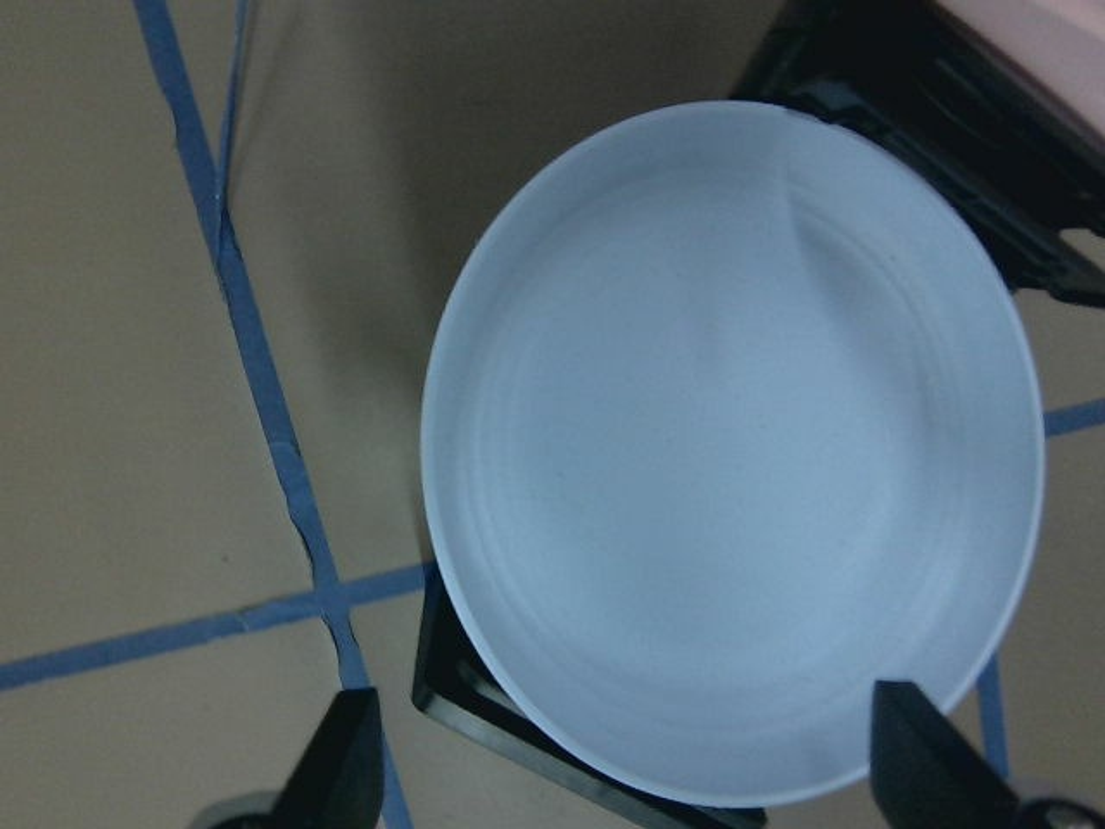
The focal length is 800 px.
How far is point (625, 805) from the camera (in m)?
0.236
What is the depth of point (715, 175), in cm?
23.1
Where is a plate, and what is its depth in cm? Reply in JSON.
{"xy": [734, 423], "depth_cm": 26.0}
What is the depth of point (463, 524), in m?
0.229
